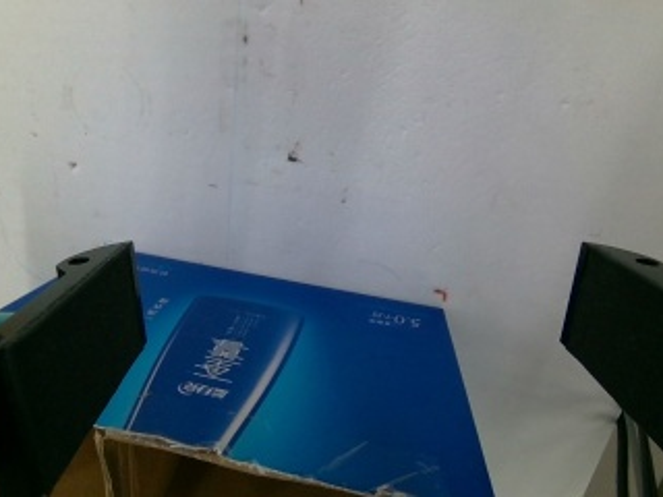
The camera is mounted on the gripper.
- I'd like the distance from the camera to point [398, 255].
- about 30.5 centimeters
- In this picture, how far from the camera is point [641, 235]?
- about 28.8 centimeters
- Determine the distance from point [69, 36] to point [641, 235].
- about 38.0 centimeters
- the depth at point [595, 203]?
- about 28.4 centimeters
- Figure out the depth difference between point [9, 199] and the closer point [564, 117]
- about 4.7 centimeters
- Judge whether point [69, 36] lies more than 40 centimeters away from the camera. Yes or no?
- no
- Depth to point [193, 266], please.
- about 31.3 centimeters
